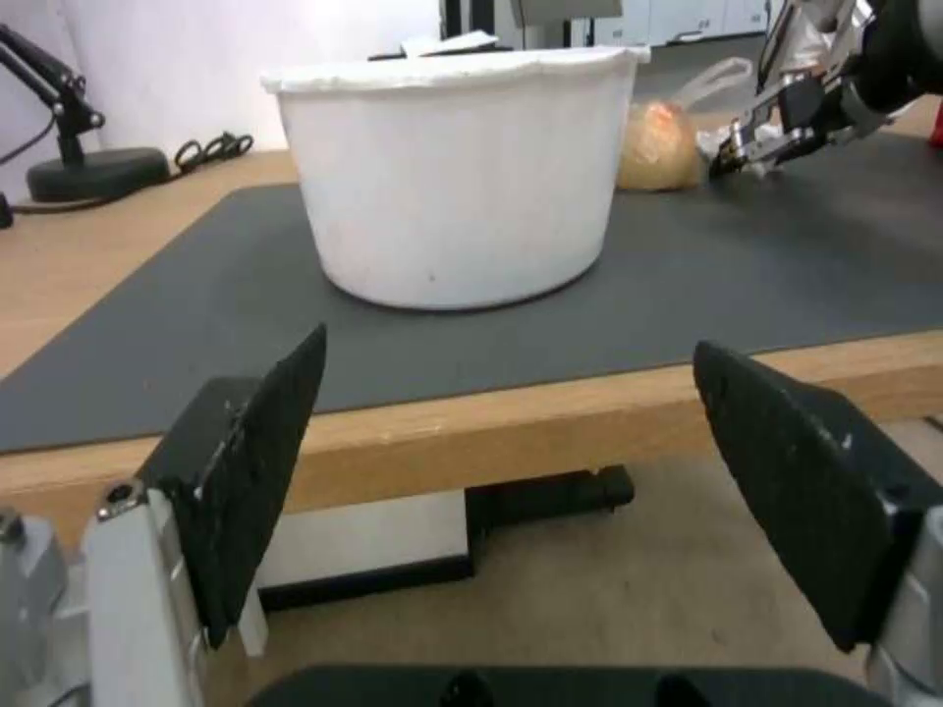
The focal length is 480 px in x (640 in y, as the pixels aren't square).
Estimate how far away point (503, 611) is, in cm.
106.1
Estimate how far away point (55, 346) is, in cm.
26.7
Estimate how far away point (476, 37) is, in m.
0.68
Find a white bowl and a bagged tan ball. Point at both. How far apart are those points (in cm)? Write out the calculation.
White bowl: pixel (457, 173), depth ~ 23.8 cm
Bagged tan ball: pixel (659, 158), depth ~ 42.0 cm
Difference in the image plane ~ 18.4 cm
Depth difference = 42.0 - 23.8 = 18.2 cm
Total distance = sqrt(difference in the image plane**2 + depth difference**2) = sqrt(18.4**2 + 18.2**2) = 25.9 cm
